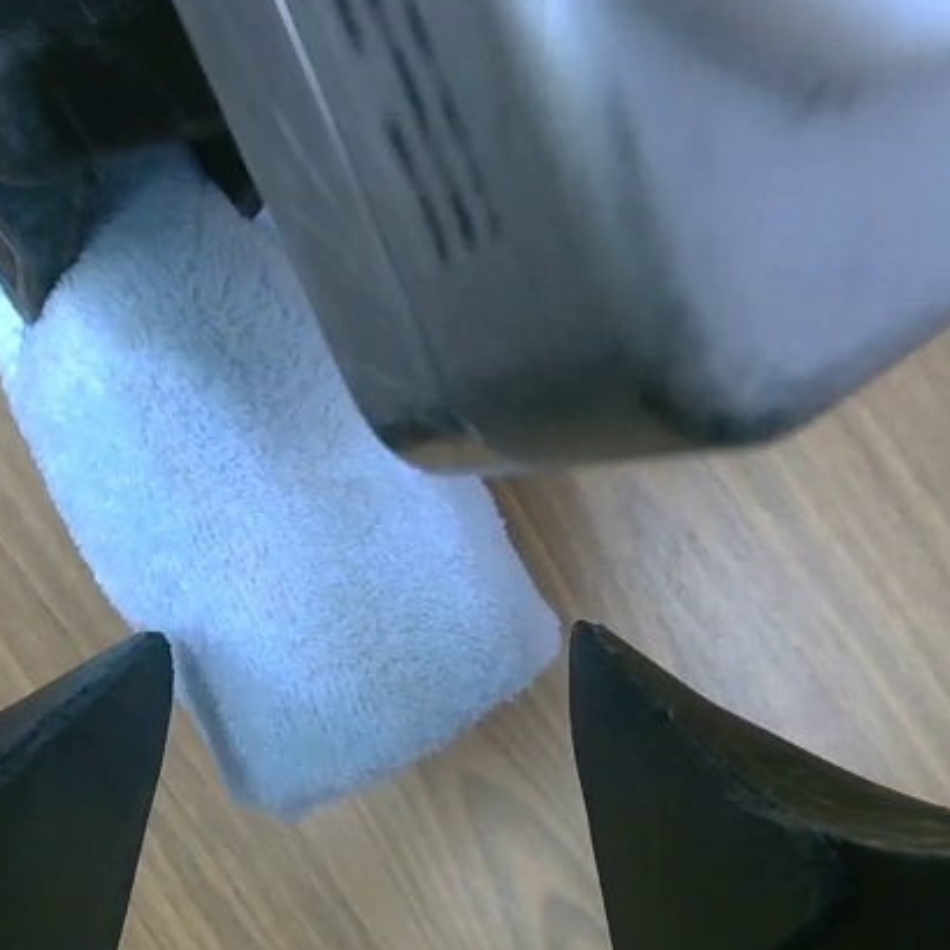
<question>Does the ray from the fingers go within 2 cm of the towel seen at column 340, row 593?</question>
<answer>Yes.</answer>
